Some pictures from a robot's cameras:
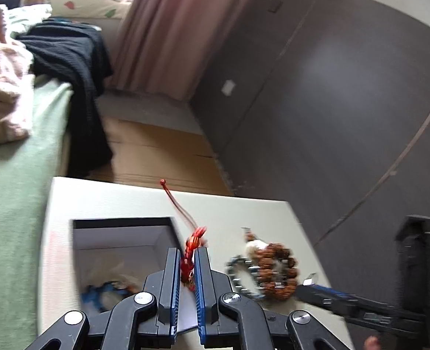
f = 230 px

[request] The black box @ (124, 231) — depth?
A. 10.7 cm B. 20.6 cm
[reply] B
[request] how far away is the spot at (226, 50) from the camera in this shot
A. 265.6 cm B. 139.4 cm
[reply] B
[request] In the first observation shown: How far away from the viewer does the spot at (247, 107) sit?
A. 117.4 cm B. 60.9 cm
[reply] A
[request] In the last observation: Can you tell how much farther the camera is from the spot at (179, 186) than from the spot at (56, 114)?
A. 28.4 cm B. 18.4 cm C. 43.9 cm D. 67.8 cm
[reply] D
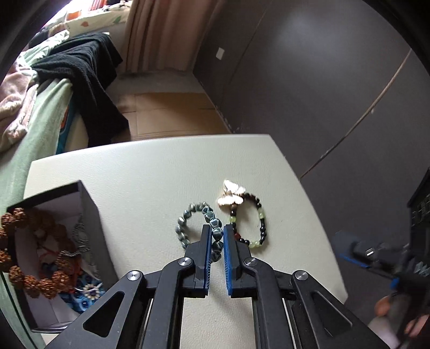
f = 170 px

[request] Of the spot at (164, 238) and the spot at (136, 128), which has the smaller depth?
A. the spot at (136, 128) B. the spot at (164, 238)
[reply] B
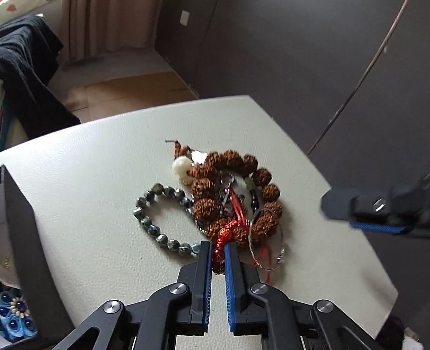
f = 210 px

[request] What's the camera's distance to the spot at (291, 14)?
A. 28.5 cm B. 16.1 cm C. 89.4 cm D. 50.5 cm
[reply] D
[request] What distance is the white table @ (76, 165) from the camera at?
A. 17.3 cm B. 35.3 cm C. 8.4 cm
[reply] A
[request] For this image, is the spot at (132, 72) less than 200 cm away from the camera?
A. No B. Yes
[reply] B
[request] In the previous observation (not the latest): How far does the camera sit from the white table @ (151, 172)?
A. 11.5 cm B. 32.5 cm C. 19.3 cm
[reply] C
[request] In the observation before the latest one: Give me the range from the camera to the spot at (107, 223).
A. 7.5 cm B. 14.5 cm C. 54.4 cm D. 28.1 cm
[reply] B
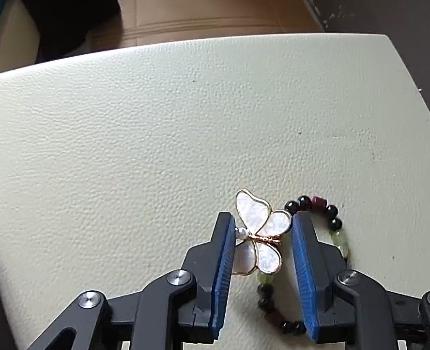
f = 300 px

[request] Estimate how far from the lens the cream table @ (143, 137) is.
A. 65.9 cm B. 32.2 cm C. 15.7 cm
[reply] C
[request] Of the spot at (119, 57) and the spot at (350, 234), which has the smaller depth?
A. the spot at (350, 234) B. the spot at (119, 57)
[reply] A
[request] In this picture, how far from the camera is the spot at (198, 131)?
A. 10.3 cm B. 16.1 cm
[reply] B
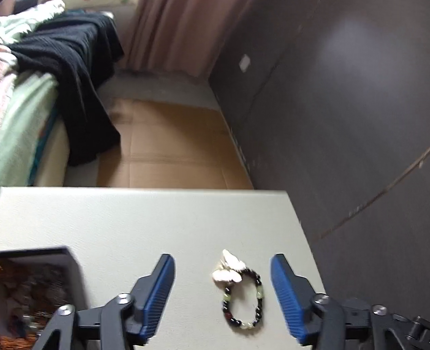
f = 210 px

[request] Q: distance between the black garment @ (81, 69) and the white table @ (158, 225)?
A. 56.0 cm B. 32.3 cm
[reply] A
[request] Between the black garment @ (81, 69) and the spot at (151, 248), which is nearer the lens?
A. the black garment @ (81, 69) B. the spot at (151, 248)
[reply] B
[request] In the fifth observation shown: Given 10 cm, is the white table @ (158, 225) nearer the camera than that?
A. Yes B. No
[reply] B
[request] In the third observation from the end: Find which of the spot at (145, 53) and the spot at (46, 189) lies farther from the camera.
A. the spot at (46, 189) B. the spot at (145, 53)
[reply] B
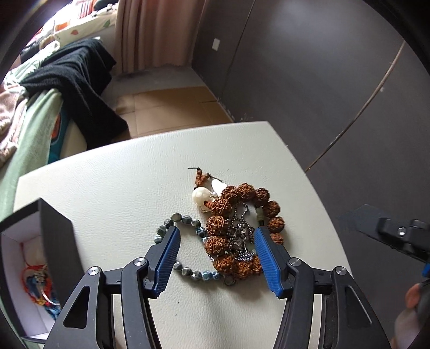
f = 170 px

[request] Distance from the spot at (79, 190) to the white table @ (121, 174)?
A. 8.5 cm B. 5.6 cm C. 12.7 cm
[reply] B
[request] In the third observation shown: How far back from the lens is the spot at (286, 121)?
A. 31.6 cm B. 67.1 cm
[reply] B
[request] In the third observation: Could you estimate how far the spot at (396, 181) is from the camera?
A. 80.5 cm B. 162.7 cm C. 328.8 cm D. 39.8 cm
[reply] D
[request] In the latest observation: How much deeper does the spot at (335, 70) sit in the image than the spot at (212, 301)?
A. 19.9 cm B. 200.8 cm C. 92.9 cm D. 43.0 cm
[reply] A
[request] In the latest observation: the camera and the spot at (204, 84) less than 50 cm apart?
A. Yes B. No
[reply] B
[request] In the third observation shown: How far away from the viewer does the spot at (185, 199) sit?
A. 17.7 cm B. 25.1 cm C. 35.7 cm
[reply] A
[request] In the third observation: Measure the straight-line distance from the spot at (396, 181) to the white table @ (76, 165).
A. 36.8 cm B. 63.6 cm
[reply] B
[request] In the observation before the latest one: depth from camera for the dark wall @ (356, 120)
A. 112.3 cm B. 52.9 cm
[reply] B
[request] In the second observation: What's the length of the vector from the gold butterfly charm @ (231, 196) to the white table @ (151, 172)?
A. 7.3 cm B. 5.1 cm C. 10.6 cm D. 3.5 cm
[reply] C
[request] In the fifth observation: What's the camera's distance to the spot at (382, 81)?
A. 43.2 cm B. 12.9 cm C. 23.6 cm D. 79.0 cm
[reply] A
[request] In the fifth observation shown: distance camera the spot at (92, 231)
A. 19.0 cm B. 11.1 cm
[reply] A
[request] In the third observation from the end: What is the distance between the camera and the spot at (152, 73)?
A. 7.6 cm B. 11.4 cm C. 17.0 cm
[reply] C
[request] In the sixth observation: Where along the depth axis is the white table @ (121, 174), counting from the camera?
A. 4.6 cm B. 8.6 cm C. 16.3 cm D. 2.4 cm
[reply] C
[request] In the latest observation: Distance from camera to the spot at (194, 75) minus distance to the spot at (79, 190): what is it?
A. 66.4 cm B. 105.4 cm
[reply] B
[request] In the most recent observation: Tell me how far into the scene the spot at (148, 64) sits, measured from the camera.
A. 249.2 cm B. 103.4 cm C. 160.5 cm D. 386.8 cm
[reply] B
